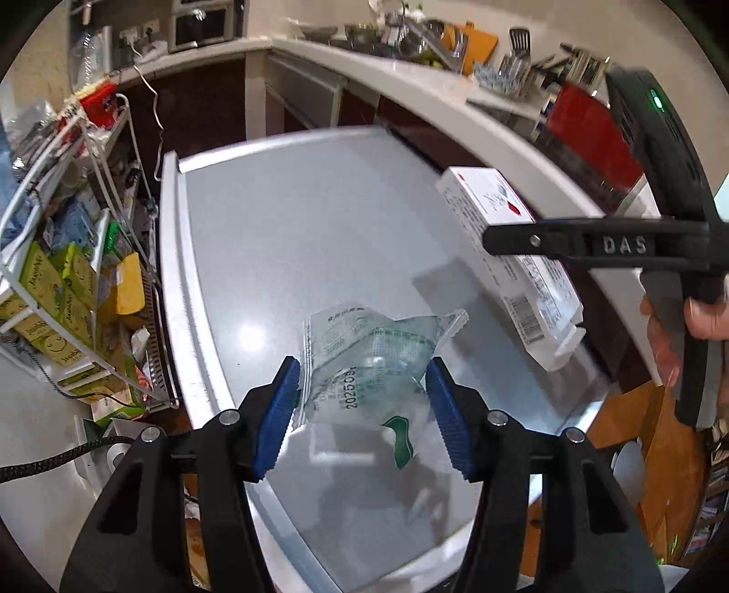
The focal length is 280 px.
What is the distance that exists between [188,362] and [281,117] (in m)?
1.309

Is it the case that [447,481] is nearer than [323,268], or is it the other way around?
[447,481]

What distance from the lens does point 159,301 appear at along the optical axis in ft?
2.850

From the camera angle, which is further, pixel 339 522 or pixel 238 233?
pixel 238 233

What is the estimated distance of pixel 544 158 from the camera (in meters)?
0.257

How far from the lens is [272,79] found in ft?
2.670

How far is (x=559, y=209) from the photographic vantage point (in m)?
0.225

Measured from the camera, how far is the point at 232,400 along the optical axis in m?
0.179

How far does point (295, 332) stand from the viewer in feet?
0.717

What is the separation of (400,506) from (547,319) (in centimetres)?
16.0

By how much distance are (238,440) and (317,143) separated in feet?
1.408

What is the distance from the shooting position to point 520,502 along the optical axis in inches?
1.62

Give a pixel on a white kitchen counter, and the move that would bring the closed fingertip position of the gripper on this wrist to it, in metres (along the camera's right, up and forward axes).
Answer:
(456,105), offset (0.126, 0.289, 0.161)

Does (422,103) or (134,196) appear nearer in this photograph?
(422,103)

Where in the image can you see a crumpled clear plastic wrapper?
[369, 361]

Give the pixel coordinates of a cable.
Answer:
(155, 106)

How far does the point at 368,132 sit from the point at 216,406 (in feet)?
1.526

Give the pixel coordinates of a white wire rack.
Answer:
(69, 256)

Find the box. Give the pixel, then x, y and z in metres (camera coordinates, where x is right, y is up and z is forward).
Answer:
(503, 278), at (0.087, 0.012, 0.156)

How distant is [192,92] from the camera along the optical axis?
30.40 inches

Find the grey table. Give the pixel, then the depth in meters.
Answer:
(296,237), 0.274 meters

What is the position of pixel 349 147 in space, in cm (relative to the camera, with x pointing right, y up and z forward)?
(-1.9, 23.7, 39.5)

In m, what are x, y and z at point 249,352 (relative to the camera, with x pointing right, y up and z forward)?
(-0.087, -0.042, 0.203)
